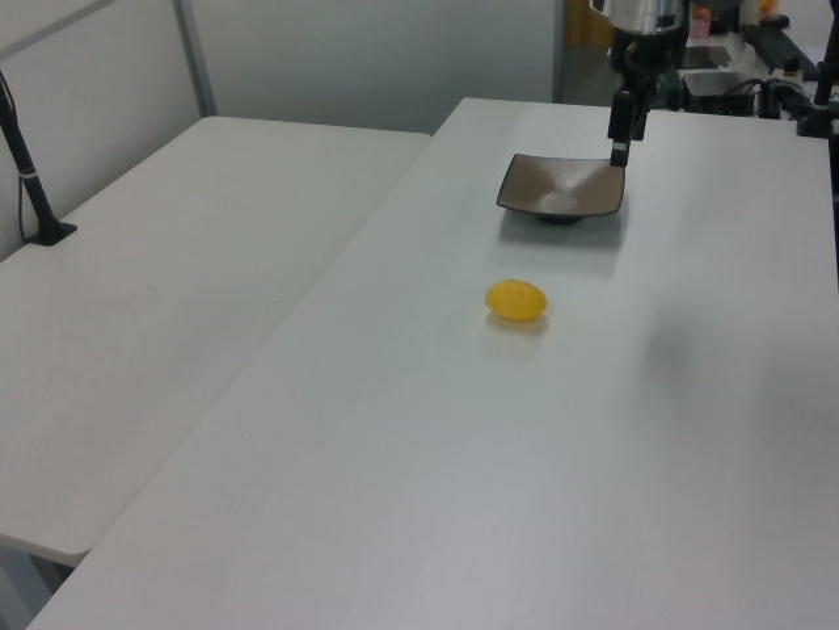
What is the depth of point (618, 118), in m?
0.99
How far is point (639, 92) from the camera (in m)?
1.00
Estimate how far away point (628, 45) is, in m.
0.97
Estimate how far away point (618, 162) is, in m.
1.03
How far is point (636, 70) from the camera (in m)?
0.98
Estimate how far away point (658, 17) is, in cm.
93.6
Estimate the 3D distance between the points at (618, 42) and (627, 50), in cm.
1.6
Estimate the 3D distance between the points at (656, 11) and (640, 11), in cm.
1.8
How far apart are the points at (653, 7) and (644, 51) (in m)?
0.05
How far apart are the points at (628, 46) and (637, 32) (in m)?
0.02
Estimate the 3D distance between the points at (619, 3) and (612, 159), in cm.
19.0
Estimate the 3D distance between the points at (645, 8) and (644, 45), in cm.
4.5
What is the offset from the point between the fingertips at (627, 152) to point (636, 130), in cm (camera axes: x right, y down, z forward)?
1.9, -3.5, 2.3
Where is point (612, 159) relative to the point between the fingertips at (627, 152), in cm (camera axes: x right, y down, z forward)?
-3.1, 1.8, -4.6
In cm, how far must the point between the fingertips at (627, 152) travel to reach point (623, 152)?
6.1
